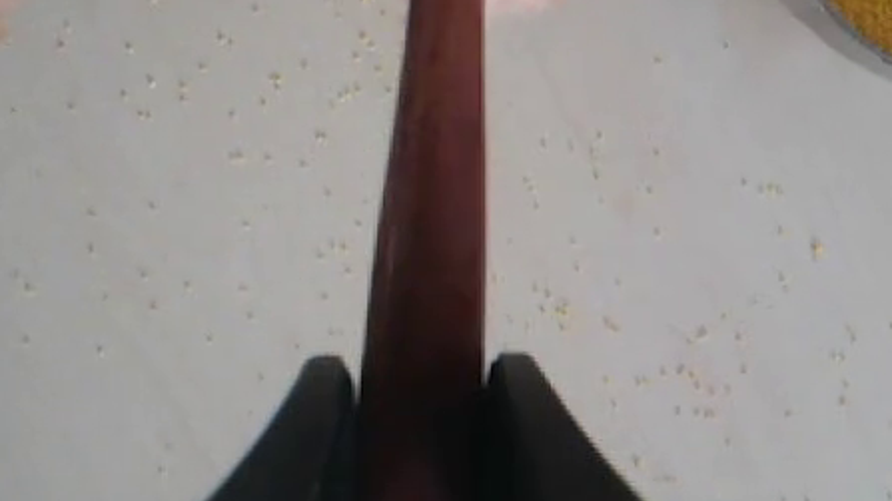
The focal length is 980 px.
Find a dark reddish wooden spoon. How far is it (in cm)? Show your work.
Location: (424, 336)
Edge pixels: (387, 165), (484, 172)
Apparent size = sqrt((484 - 387)^2 + (172 - 165)^2) = 97 px
Real size ≈ 1.1 cm
Distance = focal length * real size / apparent size = 980 * 1.1 / 97 = 11.1 cm
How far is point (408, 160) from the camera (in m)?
0.11
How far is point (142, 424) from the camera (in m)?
0.32
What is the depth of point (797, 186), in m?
0.34
